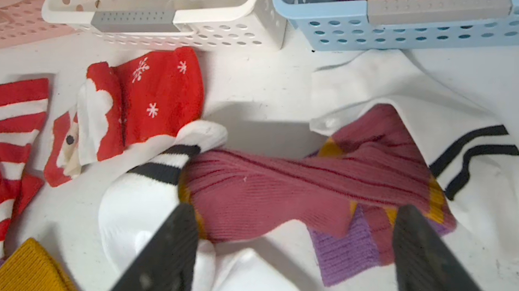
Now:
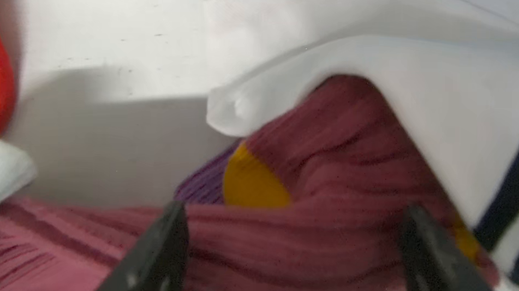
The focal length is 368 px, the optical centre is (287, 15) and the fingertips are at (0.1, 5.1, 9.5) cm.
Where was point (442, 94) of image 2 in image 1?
[423, 117]
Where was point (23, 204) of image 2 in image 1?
[222, 150]
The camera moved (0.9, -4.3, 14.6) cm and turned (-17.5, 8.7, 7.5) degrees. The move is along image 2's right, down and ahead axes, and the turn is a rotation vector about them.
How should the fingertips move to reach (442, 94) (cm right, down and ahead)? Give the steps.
Match in image 1: (423, 117)
Lens distortion: small, but non-square pixels can throw off triangulation
Depth ≈ 9.7 cm
Right of the camera = (x - centre x) · depth / focal length = (442 - 287) · 9.7 / 368 = 4.1 cm
Down from the camera = (y - centre y) · depth / focal length = (94 - 15) · 9.7 / 368 = 2.1 cm
From the fingertips = (right, down, depth) - fingertips = (4.1, 2.1, 9.7) - (0.1, 5.1, 9.5) = (4.0, -3.0, 0.2) cm
Is that point where the fingertips would close? no
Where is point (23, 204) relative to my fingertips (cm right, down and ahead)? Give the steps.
Match in image 1: (222, 150)
Lens distortion: small
Corrected for the turn = (222, 150) rotated by (17.5, -8.7, -7.5) degrees = (179, 45)
Parallax in y = 45 - 204 = -159 px
Pixels from centre = 45 - 15 = 30 px
Depth = (focal length · move down - pixels from centre · move ahead) / parallax = (368 · (-4.3) - 30 · 14.6) / (-159) = (-1582.4 - 438) / (-159) = -2020.4 / (-159) = 12.7 cm
Right of the camera ≈ -9.2 cm
Down from the camera ≈ 6.1 cm
From the fingertips = (right, down, depth) - fingertips = (-9.2, 6.1, 12.7) - (0.1, 5.1, 9.5) = (-9.3, 1.0, 3.2) cm
Is that point where the fingertips would close? no
